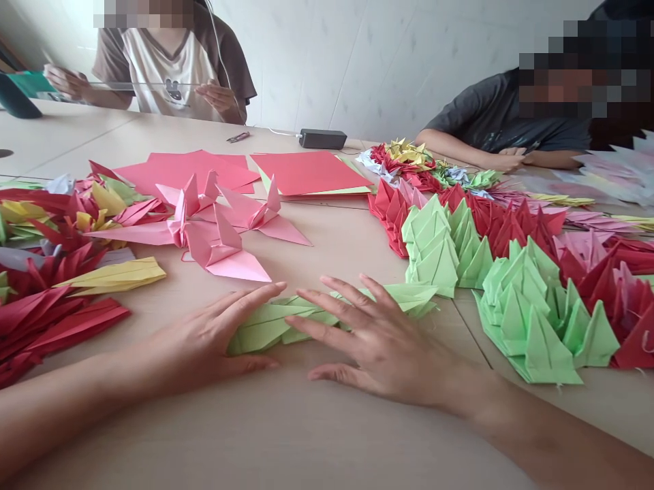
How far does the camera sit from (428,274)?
32.6 cm

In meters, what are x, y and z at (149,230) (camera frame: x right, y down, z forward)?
(-0.236, -0.026, 0.252)

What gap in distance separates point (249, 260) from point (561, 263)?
452mm

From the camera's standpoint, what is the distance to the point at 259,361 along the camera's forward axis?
18.2 centimetres

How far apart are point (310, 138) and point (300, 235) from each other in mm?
463

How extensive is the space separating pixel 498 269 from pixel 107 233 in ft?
1.644

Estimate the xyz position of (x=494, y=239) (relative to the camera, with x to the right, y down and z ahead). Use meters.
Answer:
(0.264, -0.012, 0.392)

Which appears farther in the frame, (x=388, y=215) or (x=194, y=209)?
(x=388, y=215)

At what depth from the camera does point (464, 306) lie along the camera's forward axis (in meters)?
0.326

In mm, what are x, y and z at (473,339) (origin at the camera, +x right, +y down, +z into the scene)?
(173, 152, 290)

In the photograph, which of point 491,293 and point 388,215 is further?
point 388,215

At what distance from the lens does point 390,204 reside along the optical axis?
414mm

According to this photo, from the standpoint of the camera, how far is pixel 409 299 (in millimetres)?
265

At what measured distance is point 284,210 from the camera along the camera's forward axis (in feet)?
1.313

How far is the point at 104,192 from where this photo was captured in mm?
276

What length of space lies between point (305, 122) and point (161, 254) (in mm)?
1716

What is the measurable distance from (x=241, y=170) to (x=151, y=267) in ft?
1.132

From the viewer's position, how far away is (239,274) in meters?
0.231

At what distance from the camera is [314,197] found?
44.4 cm

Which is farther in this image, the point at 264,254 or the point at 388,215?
the point at 388,215

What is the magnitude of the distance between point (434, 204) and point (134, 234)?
1.412 feet
